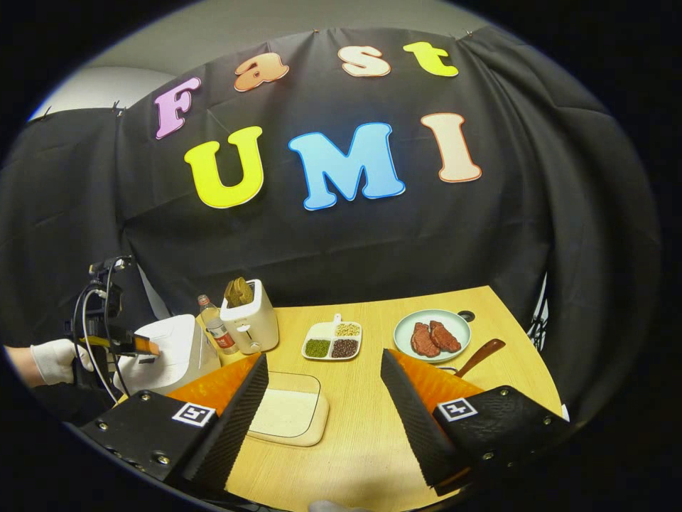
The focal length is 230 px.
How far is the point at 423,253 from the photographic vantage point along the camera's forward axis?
0.76m

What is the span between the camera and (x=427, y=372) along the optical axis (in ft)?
0.35

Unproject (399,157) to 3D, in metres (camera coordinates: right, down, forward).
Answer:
(0.193, -0.354, 0.654)

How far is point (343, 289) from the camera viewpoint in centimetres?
83.1

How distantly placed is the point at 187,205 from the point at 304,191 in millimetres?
459

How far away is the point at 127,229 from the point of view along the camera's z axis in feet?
2.35

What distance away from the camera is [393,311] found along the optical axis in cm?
65.8

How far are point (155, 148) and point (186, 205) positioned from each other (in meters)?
0.35

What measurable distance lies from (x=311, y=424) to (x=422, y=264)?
25.91 inches

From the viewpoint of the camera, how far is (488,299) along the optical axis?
595 millimetres

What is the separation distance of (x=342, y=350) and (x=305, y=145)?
27.14 inches

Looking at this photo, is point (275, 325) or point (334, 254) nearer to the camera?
point (275, 325)

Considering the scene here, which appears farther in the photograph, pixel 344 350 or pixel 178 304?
pixel 178 304

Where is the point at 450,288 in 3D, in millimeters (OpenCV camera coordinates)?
(416, 135, 793)

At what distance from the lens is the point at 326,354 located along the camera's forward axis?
510mm

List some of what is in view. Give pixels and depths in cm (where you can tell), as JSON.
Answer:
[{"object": "small bottle", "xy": [213, 331], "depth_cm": 51.9}, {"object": "toaster", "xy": [248, 319], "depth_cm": 50.9}, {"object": "rice cooker", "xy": [170, 353]}]

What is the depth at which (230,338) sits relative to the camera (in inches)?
21.60

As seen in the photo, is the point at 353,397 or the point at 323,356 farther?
the point at 323,356
